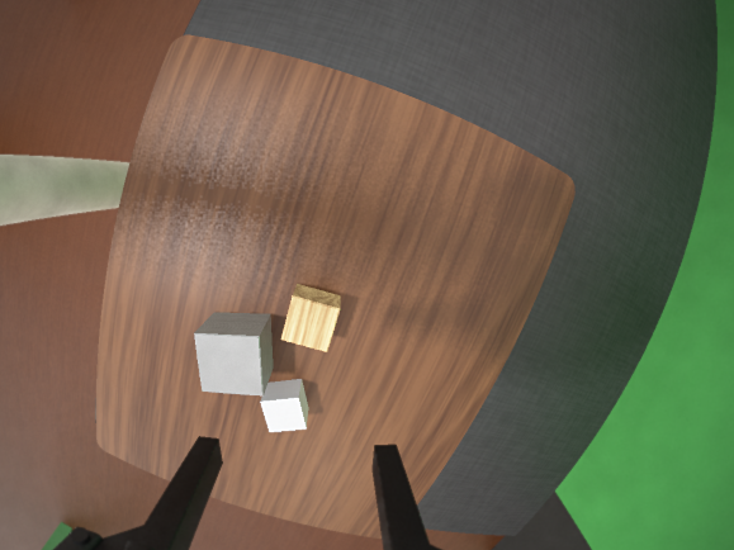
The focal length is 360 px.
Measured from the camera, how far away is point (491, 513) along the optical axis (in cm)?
34.2

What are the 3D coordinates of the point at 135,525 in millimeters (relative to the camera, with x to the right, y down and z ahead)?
(-1188, 1336, 1320)

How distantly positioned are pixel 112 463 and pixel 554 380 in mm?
1781

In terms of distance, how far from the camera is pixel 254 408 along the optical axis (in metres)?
0.284

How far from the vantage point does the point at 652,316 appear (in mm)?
302

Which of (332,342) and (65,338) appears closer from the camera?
(332,342)

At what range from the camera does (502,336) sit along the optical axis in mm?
287

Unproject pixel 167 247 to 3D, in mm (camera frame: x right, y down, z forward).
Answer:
(-151, -21, 248)

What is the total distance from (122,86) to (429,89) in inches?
46.46

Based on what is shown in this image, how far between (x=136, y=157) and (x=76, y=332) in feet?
4.242

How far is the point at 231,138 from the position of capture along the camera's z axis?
0.771 ft

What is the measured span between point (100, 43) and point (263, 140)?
126.3 centimetres

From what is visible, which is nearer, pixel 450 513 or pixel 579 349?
pixel 579 349

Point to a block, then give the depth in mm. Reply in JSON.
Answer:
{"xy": [311, 317], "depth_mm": 235}

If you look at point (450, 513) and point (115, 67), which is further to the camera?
point (115, 67)

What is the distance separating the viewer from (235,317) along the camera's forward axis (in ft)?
0.831

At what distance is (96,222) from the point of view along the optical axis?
0.993 m

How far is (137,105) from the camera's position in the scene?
924 mm
